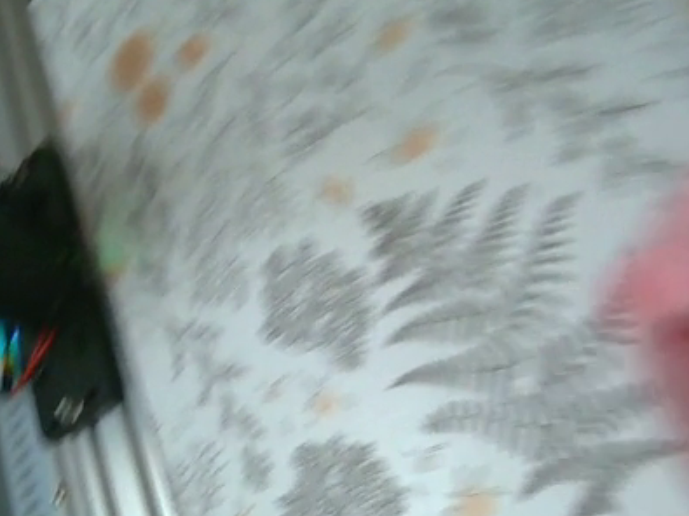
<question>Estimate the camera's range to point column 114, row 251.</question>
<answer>40.0 centimetres</answer>
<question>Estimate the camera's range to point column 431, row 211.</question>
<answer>29.7 centimetres</answer>
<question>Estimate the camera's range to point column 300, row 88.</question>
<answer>35.3 centimetres</answer>
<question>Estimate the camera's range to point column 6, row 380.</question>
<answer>42.3 centimetres</answer>
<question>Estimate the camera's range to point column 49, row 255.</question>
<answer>38.8 centimetres</answer>
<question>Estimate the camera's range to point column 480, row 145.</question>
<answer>29.3 centimetres</answer>
